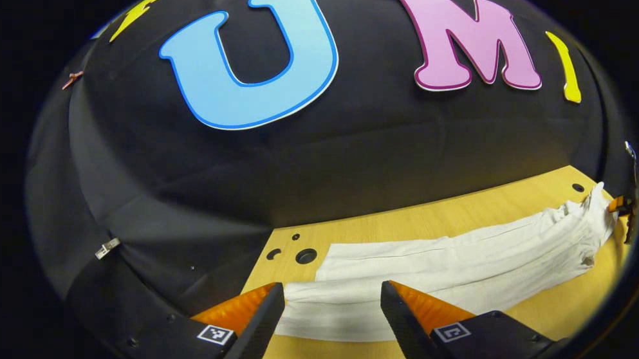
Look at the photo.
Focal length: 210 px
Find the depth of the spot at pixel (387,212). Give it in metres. About 0.513 m from the camera.
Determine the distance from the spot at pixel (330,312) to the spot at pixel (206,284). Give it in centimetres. That's roughly 47.6 cm.
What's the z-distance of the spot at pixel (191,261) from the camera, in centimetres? Around 50.8 cm.
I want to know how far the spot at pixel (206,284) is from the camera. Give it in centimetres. I'd estimate 52.0 cm.
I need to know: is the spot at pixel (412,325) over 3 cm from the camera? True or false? True.
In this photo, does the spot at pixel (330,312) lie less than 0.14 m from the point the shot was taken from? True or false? False.
